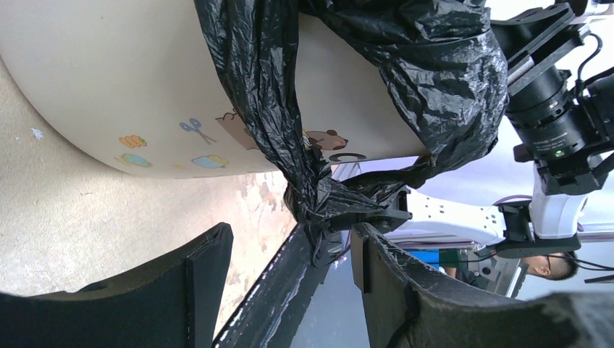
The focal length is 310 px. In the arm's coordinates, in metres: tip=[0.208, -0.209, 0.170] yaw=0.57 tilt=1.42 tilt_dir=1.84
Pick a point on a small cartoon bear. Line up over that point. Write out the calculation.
Small cartoon bear: pixel (325, 141)
Spot straight below the gripper: (89, 253)
Error right in the picture ≈ -0.003 m
Error up in the picture ≈ 0.041 m
Picture right, in the arm's axes = (cos(yaw), sin(yaw)) = (cos(0.57), sin(0.57)) = (0.842, 0.540)
Picture up, in the arm's axes = (-sin(yaw), cos(yaw)) = (-0.540, 0.842)
Move = error right × picture right + error up × picture up = -0.003 × (0.842, 0.540) + 0.041 × (-0.540, 0.842) = (-0.025, 0.033) m
New position = tip + move = (0.208, -0.209) + (-0.025, 0.033) = (0.183, -0.176) m
Length of the move = √((-0.025)² + 0.033²) = 0.041 m
Lined up before the move (within 0.02 m)? 0.041 ≥ 0.02, so no
